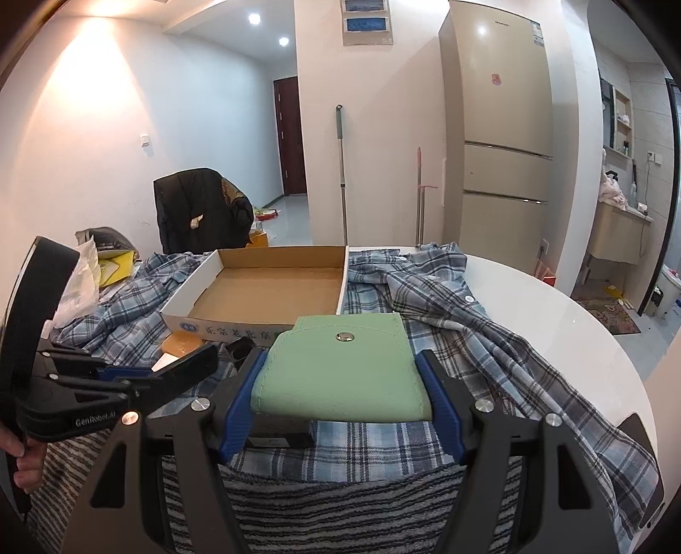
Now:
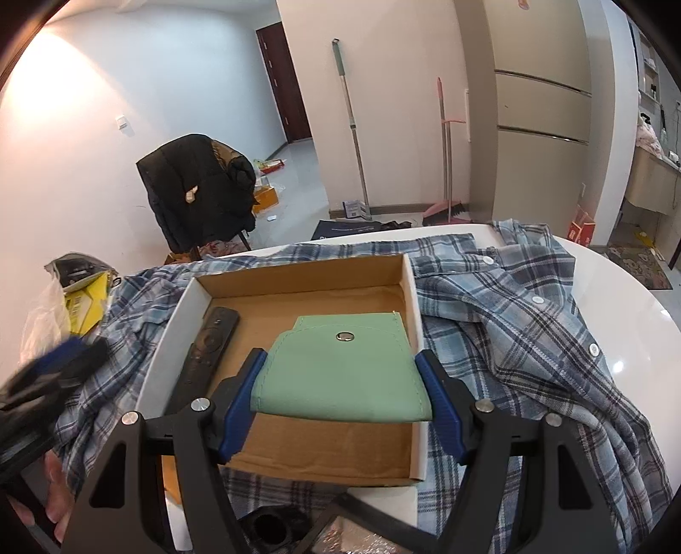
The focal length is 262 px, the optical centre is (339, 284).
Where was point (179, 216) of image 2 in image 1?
[181, 240]
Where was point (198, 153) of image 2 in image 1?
[208, 186]
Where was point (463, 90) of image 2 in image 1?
[441, 160]
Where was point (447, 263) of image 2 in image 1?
[375, 258]
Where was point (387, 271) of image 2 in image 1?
[337, 258]
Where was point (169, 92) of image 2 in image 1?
[190, 124]
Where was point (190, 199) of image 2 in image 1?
[193, 226]
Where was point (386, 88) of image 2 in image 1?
[375, 154]
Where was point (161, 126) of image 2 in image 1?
[177, 155]
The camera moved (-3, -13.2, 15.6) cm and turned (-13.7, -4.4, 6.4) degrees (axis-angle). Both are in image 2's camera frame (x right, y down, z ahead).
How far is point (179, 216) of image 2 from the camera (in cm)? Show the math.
Same point in image 1: (181, 240)
Lens distortion: too large to triangulate
Depth ~ 124.7 cm
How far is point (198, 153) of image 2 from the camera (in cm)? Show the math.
Same point in image 1: (208, 186)
Lens distortion: too large to triangulate
Depth ~ 109.9 cm
